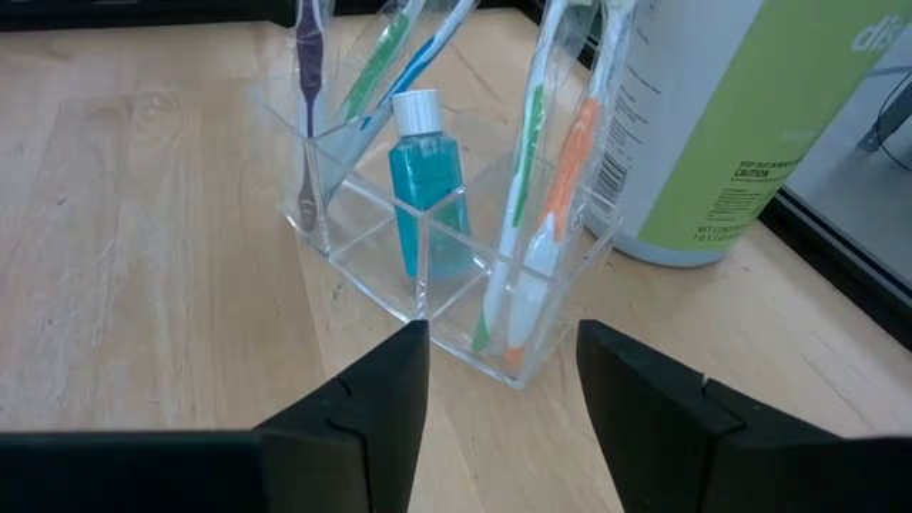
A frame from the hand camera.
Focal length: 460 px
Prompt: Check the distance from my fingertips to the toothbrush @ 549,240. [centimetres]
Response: about 9.7 centimetres

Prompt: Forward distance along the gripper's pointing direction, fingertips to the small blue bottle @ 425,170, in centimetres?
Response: about 12.6 centimetres

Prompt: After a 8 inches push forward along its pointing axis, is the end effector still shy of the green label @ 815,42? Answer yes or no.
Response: no

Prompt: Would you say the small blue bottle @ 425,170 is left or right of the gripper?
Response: left

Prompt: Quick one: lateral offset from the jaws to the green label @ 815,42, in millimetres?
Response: right 128 millimetres

